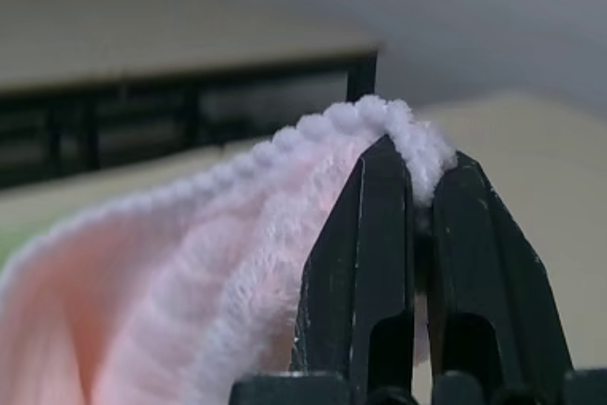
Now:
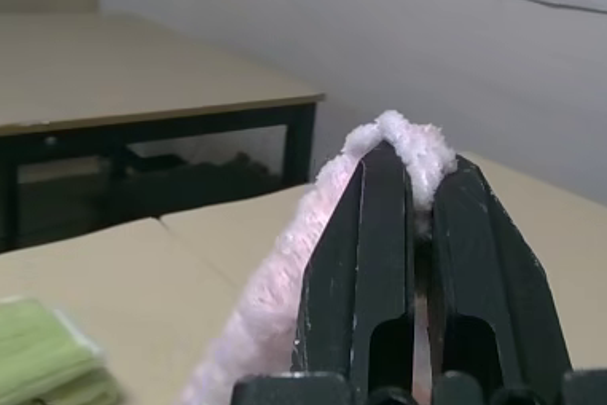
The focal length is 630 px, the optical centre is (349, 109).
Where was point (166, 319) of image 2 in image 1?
hidden
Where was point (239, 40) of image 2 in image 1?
[300, 0]
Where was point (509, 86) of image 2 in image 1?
[572, 31]
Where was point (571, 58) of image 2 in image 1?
out of view
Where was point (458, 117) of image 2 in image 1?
[520, 65]
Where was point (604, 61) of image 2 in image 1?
out of view
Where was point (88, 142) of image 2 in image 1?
[158, 95]
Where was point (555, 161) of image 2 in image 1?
out of view
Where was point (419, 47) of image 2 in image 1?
out of view
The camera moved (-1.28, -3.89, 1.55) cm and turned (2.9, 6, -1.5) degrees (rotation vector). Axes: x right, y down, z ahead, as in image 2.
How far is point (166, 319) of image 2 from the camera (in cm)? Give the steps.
Match in image 1: hidden, so can't triangulate
Estimated depth ≈ 57.3 cm
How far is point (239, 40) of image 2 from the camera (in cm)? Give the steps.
Match in image 1: (300, 0)
Lens distortion: small
Without the rotation = (300, 0) rotated by (-2.9, -6, 1.5) degrees = (236, 29)
Parallax in y = 29 − 40 = -11 px
Pixels from centre = 29 − 109 = -80 px
Depth = (focal length × move down − pixels from centre × move ahead) ÷ parallax = (630 × (-3.89) − (-80) × 1.55) ÷ (-11) = (-2450.7 − (-124)) ÷ (-11) = -2326.7 ÷ (-11) = 211.5 cm
